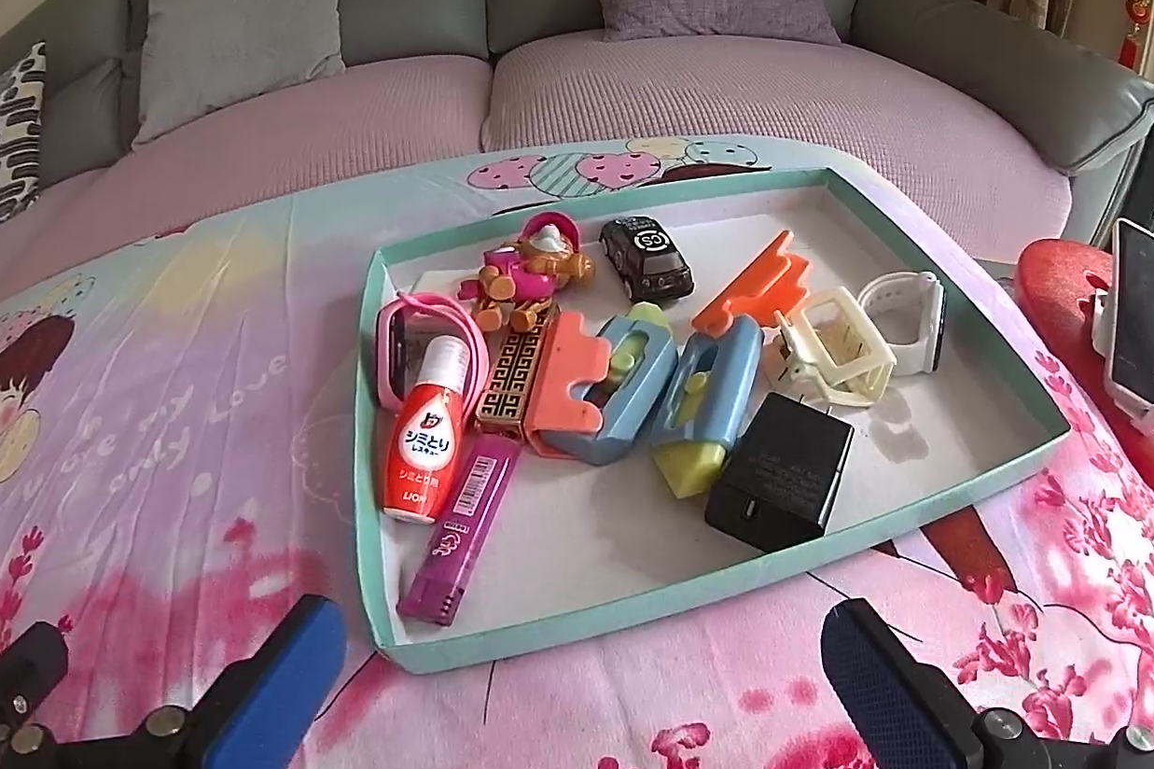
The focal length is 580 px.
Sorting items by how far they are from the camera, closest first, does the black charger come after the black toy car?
no
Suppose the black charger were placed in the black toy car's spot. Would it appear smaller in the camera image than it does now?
yes
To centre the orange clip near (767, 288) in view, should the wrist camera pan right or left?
right
